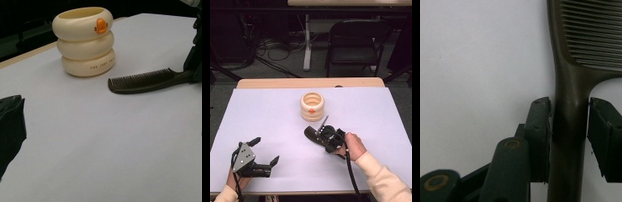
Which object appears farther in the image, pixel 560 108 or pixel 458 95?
pixel 458 95

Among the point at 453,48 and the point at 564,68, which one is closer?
the point at 564,68

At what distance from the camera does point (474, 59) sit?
4.51 inches

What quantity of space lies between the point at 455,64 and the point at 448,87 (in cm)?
1.3

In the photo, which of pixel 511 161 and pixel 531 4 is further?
pixel 531 4

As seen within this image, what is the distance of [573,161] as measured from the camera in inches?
3.36

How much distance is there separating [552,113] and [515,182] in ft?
0.155

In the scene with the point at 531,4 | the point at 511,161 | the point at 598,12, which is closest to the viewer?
the point at 511,161

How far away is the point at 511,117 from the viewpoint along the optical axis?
115mm

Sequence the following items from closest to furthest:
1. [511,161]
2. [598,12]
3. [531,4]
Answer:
[511,161], [598,12], [531,4]

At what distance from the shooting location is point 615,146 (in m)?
0.066

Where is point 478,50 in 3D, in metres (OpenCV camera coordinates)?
(-0.023, -0.028, 0.114)

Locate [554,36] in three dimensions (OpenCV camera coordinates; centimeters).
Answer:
(1.5, -2.9, 8.6)

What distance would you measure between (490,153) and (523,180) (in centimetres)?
6.8

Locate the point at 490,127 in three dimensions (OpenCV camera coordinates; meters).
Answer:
(-0.017, 0.015, 0.116)

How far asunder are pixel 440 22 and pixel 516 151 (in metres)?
0.088

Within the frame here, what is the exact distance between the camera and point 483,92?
115 mm

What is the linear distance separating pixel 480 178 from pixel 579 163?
44 millimetres

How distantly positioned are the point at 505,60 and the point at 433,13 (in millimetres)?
46

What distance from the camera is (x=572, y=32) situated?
0.086 meters

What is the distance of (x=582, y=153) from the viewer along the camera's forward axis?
0.087 m

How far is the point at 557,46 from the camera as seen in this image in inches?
3.39

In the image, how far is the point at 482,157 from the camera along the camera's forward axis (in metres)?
0.118
